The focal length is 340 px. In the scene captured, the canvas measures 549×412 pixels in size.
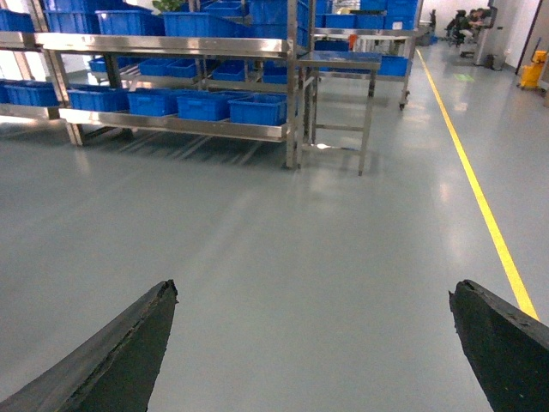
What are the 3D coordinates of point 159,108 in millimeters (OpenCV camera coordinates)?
(-920, -798, 2601)

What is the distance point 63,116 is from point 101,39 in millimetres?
774

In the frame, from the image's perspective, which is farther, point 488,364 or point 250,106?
point 250,106

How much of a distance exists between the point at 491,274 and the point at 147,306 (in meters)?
1.86

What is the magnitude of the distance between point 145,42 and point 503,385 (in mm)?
2691

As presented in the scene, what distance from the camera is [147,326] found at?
0.262 feet

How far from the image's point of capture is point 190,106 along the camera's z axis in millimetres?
2500

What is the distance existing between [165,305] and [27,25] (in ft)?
11.28

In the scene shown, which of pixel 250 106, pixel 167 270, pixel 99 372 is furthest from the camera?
pixel 250 106

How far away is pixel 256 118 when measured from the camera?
7.836 feet

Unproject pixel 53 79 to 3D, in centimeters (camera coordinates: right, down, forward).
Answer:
(-178.7, -105.6, 268.4)

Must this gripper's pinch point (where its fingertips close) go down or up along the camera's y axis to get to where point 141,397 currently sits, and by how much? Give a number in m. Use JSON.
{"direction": "down", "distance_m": 0.021}

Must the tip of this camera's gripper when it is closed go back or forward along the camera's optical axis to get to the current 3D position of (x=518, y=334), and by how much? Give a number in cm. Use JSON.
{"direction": "back", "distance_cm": 2.5}

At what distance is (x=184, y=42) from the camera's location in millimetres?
2222

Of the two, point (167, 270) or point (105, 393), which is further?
point (167, 270)

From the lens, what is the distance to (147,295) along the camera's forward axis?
8.8cm

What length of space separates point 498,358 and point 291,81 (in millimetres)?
2407

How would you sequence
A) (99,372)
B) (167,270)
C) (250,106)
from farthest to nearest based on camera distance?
(250,106) → (167,270) → (99,372)

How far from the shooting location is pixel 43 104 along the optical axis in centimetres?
279.5

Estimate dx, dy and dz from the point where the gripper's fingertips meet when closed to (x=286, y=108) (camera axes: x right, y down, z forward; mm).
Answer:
(31, -801, 2445)

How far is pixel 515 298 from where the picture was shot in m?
1.48

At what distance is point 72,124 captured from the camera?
2.89 metres

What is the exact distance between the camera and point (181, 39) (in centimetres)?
221.7

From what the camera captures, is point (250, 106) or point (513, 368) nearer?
point (513, 368)

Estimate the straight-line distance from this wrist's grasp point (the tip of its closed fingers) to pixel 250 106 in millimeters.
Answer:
2396

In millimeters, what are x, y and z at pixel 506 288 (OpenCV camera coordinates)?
(1005, 336, 1535)

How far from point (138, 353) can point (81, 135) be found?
3.48 meters
